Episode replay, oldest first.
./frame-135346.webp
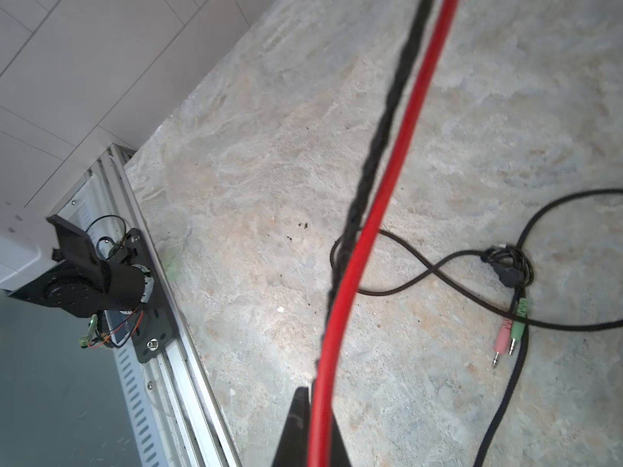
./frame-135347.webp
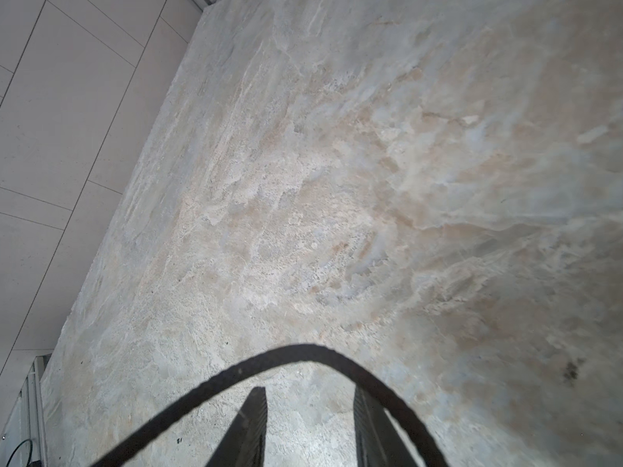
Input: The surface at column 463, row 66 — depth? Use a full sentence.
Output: From the viewpoint of this photo, the surface at column 463, row 66 is 17.5 centimeters away.
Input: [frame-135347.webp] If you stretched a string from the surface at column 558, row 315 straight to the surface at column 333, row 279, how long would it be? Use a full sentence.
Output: The Euclidean distance from the surface at column 558, row 315 to the surface at column 333, row 279 measures 11.5 centimeters.
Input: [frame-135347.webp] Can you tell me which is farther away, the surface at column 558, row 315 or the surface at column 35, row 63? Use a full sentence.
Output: In terms of distance to the camera, between the surface at column 558, row 315 and the surface at column 35, row 63 the larger belongs to the surface at column 35, row 63.
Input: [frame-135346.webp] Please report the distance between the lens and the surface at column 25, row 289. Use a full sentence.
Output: The surface at column 25, row 289 appears at a camera distance of 24.9 centimeters.
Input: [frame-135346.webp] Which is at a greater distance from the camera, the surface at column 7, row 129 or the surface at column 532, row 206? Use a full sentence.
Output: Depth comparison of the surface at column 7, row 129 and the surface at column 532, row 206: the farther is the surface at column 7, row 129.
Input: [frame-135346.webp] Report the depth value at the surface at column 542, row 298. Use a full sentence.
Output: The surface at column 542, row 298 sits 23.2 centimeters from the camera.
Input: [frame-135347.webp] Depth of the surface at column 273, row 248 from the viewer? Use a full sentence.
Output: The distance from the camera to the surface at column 273, row 248 is 22.3 centimeters.
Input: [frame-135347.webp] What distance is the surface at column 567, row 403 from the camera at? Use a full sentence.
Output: The distance between the lens and the surface at column 567, row 403 is 10.4 centimeters.
